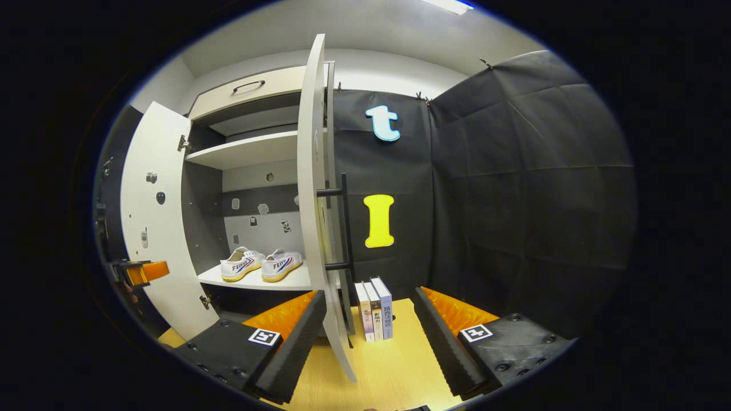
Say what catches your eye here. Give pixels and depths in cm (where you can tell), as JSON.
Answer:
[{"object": "shoes", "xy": [243, 264], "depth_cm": 45.4}, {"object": "wooden floor", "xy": [399, 365]}]

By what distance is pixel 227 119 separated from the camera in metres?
0.427

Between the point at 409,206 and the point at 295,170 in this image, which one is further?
the point at 409,206

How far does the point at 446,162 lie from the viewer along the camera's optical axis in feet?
3.058

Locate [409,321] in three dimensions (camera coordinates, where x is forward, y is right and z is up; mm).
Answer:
(647, 188, -554)

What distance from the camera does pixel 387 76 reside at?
994 mm

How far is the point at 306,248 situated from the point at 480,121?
0.928 m

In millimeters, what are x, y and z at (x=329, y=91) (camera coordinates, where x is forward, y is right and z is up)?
(398, -104, 378)

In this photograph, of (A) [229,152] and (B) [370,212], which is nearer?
(A) [229,152]

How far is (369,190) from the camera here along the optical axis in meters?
0.923

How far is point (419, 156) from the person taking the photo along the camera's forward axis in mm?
1021

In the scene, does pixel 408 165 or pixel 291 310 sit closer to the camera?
pixel 291 310

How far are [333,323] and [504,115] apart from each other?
0.939 metres

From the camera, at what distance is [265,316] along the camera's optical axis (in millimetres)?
85

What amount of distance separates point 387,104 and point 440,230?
94.4 cm

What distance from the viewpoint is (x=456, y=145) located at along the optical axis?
84.5cm

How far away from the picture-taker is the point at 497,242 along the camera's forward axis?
64.9cm

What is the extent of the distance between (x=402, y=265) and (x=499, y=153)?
2.768 ft
